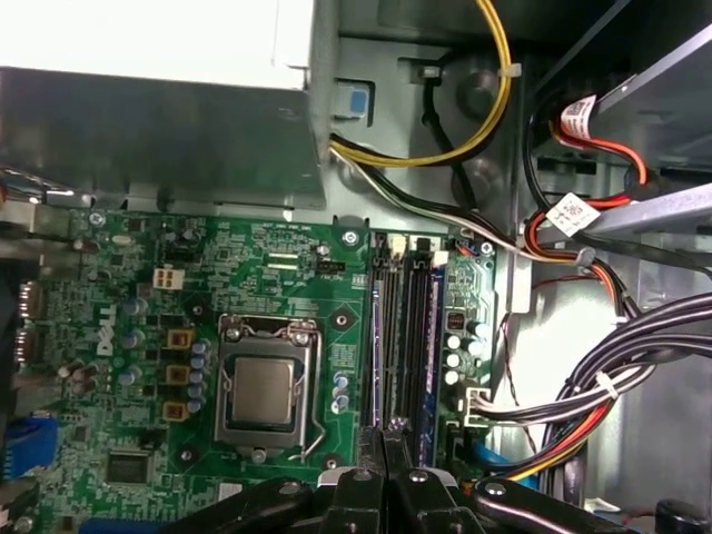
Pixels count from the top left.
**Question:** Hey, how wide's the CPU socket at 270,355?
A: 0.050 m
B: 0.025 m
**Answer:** A

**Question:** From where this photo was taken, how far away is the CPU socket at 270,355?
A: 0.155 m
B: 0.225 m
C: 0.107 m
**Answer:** B

